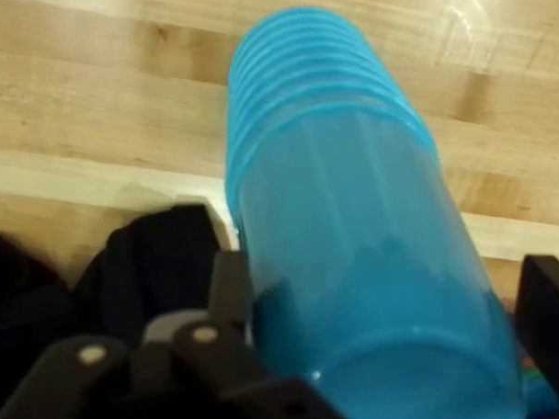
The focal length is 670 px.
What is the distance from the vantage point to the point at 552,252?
39.5cm

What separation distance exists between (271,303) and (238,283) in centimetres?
1.2

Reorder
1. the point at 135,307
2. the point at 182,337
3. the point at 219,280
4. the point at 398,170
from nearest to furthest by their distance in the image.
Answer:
the point at 182,337 < the point at 219,280 < the point at 398,170 < the point at 135,307

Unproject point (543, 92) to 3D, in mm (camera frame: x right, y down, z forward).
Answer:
(136, -60, 350)

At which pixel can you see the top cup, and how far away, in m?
(359, 209), 0.155 m

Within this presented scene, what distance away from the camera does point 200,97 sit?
0.34 metres

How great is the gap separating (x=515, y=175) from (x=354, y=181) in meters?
0.24

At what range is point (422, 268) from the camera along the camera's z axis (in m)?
0.14

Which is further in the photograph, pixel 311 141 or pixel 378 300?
pixel 311 141

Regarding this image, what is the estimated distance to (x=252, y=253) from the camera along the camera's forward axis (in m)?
0.17

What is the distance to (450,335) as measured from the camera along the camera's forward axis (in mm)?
132

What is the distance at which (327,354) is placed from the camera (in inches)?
5.19

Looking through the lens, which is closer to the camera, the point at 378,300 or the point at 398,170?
the point at 378,300

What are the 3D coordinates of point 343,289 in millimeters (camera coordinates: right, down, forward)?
(13, 17, 139)

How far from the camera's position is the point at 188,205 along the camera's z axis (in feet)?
1.20

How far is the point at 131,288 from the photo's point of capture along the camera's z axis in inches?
13.26

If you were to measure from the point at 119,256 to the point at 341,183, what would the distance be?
206 mm
